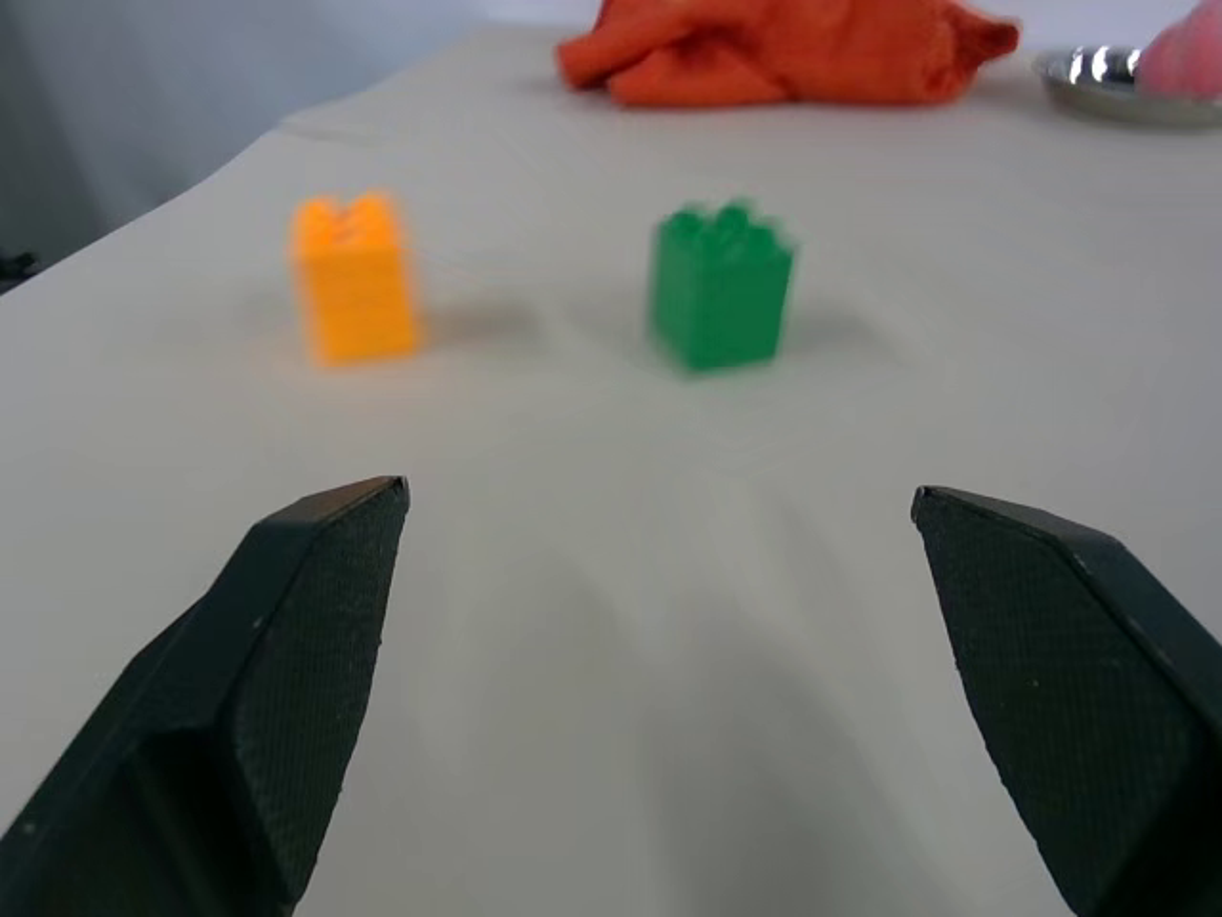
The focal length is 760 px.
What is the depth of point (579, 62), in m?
0.492
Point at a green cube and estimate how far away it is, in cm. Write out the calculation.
Position in the image: (718, 285)
Edges: (716, 367), (725, 207)
Span in pixels = √((725 − 716)² + (367 − 207)²) = 160 px
Real span ≈ 4.7 cm
Depth = focal length × real span / span in pixels = 760 × 4.7 / 160 = 22.3 cm
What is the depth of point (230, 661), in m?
0.061
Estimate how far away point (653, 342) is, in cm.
22.7
